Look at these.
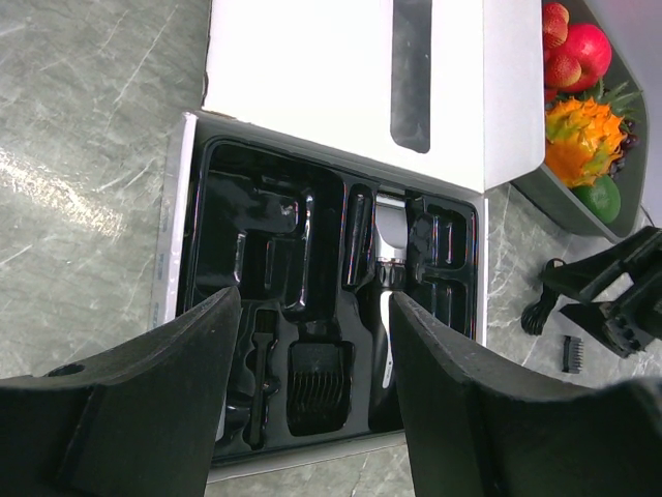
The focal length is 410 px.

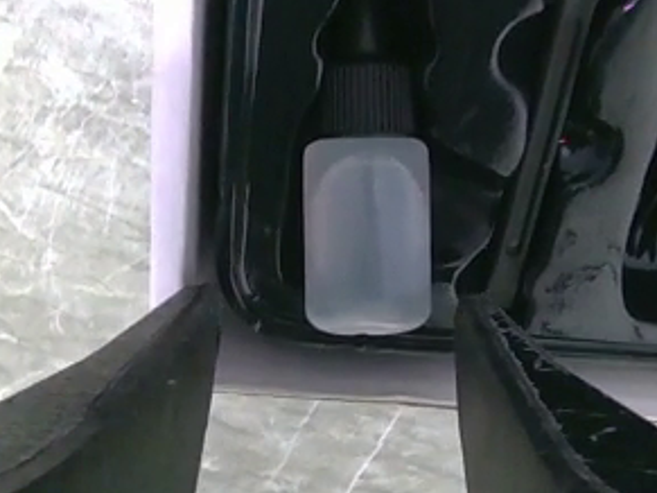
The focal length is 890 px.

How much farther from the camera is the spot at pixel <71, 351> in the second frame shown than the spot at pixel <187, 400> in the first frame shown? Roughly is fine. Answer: 138 mm
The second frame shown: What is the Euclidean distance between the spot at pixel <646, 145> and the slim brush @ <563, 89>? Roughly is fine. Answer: roughly 18 mm
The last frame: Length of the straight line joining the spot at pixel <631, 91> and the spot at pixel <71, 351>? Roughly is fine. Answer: roughly 160 mm
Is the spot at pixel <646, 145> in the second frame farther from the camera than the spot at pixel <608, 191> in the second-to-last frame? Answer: no
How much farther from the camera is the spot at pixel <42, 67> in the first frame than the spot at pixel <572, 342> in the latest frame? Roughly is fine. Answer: 81 mm
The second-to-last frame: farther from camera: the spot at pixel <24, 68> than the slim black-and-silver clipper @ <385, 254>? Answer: no
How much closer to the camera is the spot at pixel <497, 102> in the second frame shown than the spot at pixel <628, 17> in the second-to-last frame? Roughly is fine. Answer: 389 mm
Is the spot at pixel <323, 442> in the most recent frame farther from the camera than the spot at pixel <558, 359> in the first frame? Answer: no
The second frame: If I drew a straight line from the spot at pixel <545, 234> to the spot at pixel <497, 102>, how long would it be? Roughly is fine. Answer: roughly 25 mm
